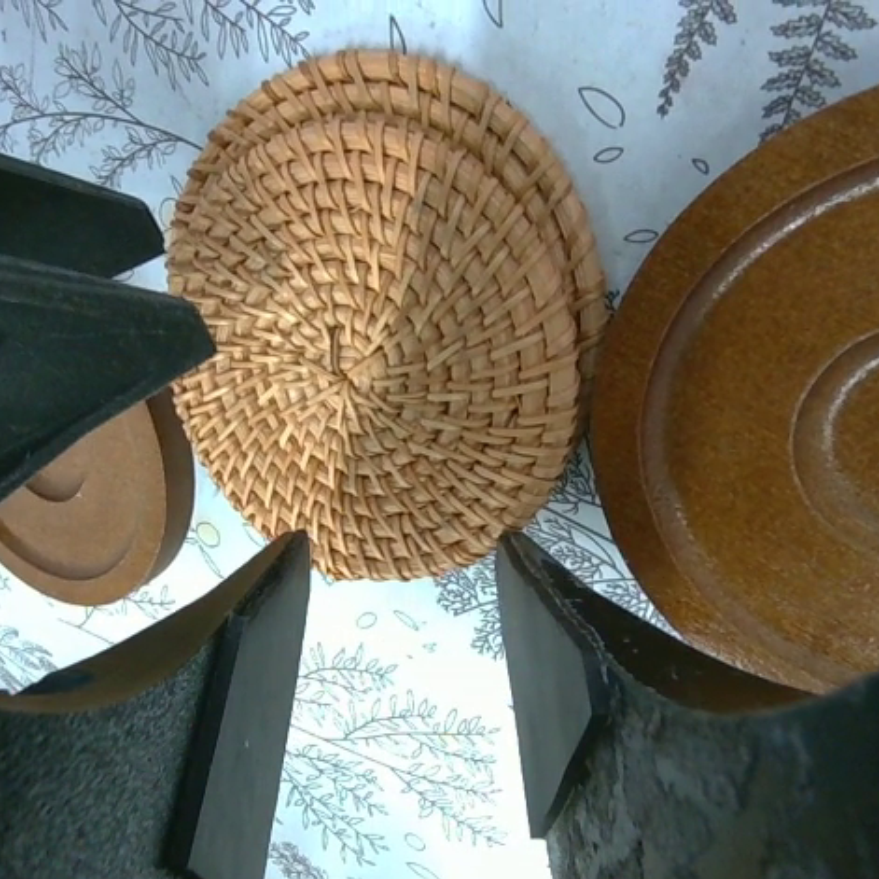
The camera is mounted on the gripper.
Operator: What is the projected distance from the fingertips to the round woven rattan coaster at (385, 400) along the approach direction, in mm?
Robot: 25 millimeters
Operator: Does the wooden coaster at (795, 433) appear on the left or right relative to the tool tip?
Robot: right
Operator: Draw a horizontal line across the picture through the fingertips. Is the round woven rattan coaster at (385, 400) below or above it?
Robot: above
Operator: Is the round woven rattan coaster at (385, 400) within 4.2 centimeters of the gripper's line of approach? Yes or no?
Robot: yes
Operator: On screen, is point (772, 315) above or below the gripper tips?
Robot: above
